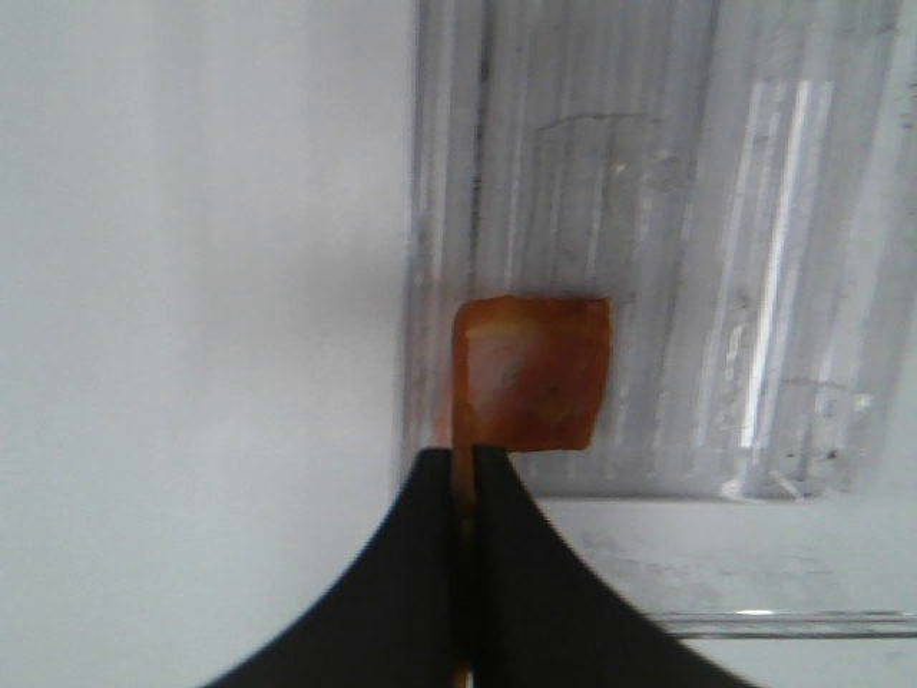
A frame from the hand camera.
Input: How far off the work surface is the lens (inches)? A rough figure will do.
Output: 7 in
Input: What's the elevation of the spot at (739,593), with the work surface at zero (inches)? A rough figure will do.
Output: 0 in
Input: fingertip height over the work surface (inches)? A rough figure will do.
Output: 3 in
